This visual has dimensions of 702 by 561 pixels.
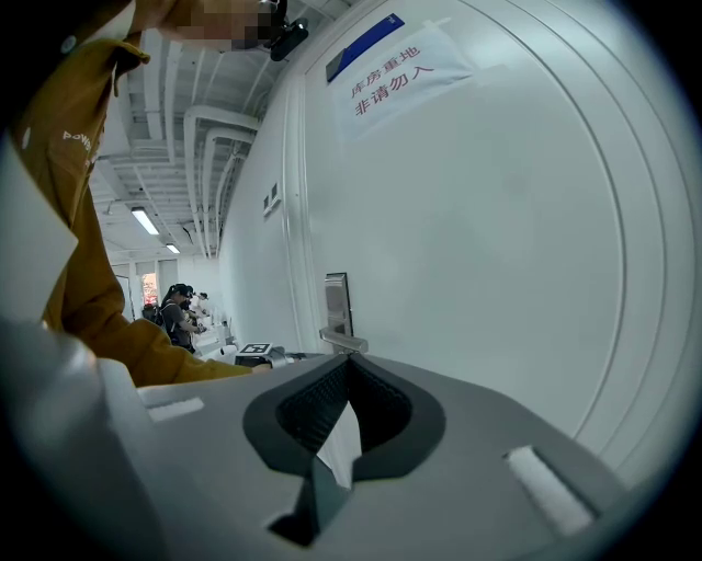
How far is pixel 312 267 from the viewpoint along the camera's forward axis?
17.57 inches

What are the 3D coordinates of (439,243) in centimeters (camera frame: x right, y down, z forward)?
(12.2, -4.8, 21.3)

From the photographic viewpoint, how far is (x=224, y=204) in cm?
176.5

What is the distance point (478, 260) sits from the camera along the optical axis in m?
0.178

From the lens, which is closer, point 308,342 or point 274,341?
point 308,342

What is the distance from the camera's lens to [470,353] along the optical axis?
0.192m

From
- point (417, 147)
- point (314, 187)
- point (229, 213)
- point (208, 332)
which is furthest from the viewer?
point (208, 332)

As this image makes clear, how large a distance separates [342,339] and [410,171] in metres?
0.308

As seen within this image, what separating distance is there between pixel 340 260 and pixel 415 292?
180mm

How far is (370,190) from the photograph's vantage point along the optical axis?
284mm

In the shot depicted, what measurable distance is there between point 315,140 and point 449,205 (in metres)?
0.425

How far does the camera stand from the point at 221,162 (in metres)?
1.137

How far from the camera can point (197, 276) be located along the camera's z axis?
12.319 feet

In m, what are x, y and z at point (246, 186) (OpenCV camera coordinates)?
(-0.784, -0.680, 1.017)

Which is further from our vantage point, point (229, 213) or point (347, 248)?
point (229, 213)

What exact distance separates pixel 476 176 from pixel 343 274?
0.289m

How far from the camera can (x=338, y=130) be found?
0.320 meters
